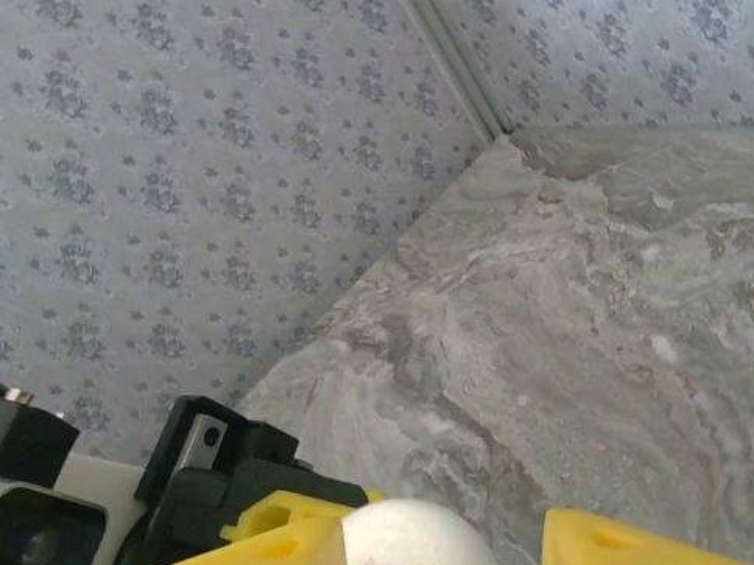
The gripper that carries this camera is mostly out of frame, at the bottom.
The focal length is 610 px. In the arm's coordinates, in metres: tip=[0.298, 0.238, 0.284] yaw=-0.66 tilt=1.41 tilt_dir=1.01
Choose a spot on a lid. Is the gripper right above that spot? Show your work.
Lid: pixel (407, 537)
Spot straight below the gripper: below the picture
Gap right in the picture ≈ -0.018 m
Gap up in the picture ≈ 0.017 m
Picture right, in the arm's axes = (cos(yaw), sin(yaw)) = (cos(-0.66), sin(-0.66)) = (0.790, -0.613)
Picture up, in the arm's axes = (-sin(yaw), cos(yaw)) = (0.613, 0.790)
Move = gap right · picture right + gap up · picture up = -0.018 · (0.790, -0.613) + 0.017 · (0.613, 0.790) = (-0.004, 0.024) m
New position = tip + move = (0.298, 0.238) + (-0.004, 0.024) = (0.294, 0.262) m
Length of the move = √((-0.004)² + 0.024²) = 0.024 m
Lined up (within 0.02 m)? 0.024 ≥ 0.02, so no
